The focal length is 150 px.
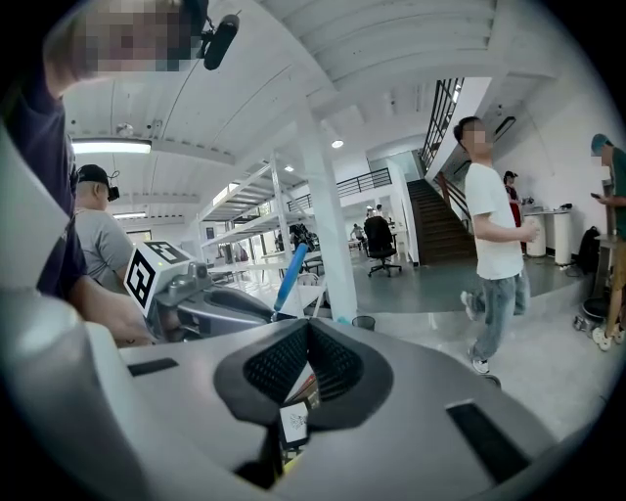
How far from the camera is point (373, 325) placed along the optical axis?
4.267 feet

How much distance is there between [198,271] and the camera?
0.568 ft

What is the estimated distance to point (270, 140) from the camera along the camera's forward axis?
174.3 centimetres

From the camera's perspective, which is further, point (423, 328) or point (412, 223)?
point (412, 223)

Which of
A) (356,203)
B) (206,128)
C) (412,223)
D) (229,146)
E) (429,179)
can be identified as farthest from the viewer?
(356,203)

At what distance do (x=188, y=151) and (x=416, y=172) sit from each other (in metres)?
8.815

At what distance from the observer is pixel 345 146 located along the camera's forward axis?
6.054 metres

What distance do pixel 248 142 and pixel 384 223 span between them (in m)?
2.845

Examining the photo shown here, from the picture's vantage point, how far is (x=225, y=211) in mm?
2048

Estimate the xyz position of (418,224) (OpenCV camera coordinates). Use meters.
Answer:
(2.078, -0.456, 2.515)

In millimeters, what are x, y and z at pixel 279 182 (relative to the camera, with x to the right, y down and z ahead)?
(-266, -535, 1139)

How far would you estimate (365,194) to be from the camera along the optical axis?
637.8cm

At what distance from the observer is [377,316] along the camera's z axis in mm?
1414

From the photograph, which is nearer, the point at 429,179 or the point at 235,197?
the point at 235,197

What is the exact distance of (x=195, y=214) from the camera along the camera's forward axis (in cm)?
410.6

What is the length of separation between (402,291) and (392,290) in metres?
0.147

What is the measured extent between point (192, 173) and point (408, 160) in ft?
29.478
